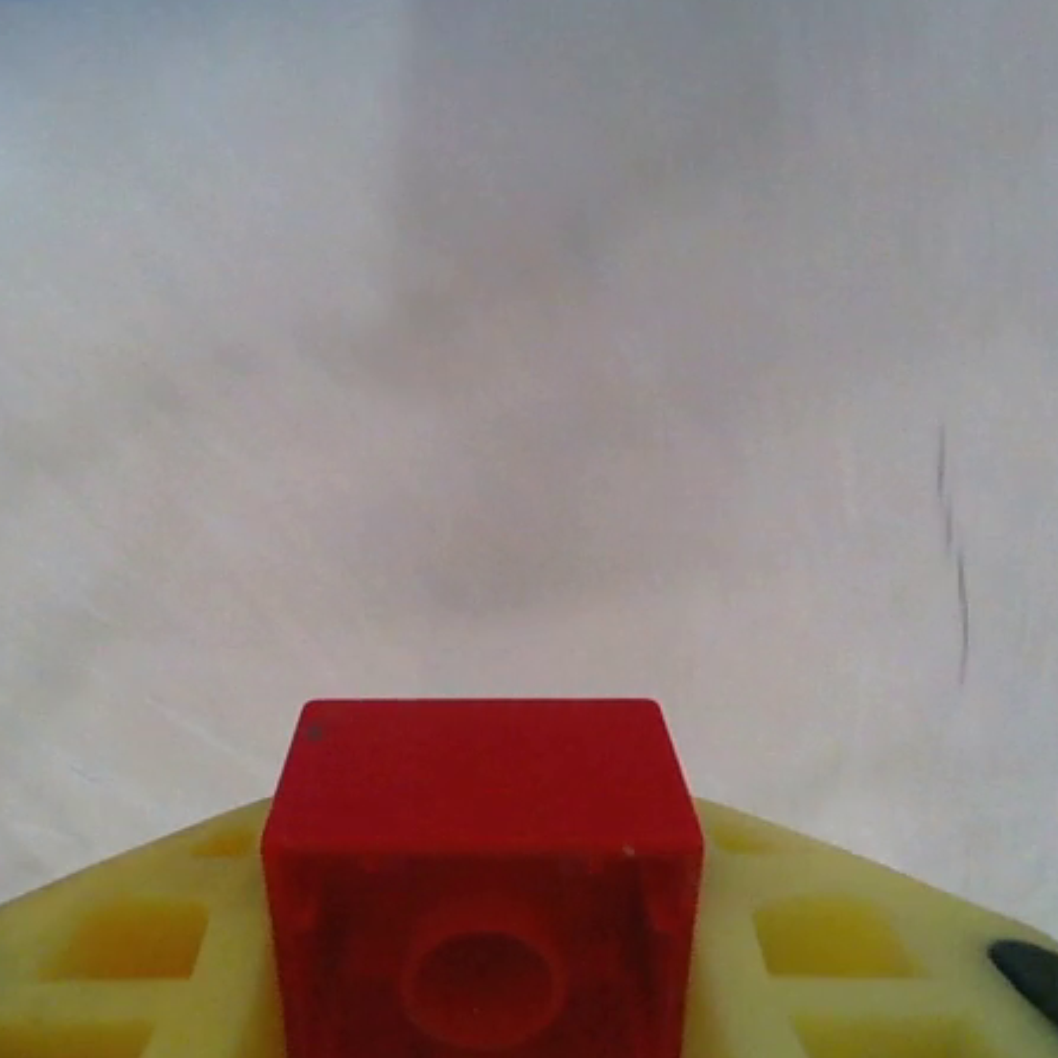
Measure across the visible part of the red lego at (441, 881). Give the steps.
Physical span: about 2.9 cm
Edges: (268, 881), (697, 881)
Span in the image = 697 - 268 = 429 px
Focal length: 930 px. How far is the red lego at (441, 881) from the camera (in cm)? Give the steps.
Depth = focal length * physical span / span in the image = 930 * 2.9 / 429 = 6.3 cm
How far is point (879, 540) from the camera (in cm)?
16.8
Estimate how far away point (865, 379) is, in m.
0.166
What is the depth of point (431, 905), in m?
0.062
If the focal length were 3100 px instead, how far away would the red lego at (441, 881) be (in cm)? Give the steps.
Depth = focal length * physical span / span in the image = 3100 * 2.9 / 429 = 21.0 cm
